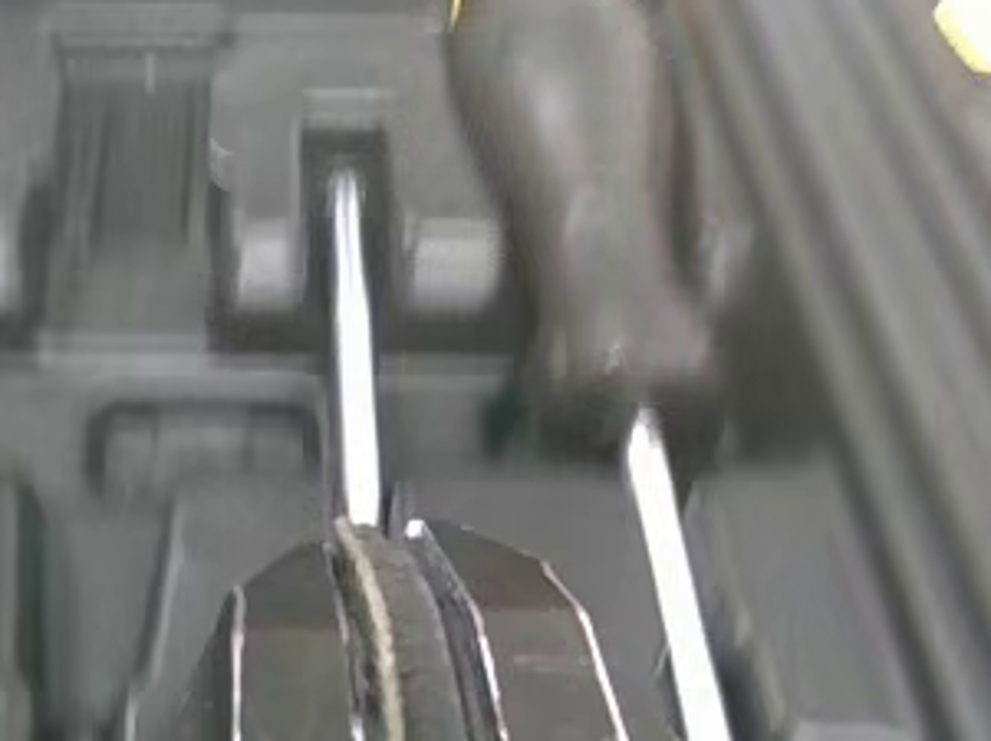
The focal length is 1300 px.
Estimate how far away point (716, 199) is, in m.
0.147
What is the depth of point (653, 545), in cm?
11.9
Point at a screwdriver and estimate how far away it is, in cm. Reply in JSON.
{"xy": [554, 64], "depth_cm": 15.4}
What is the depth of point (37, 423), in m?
0.140
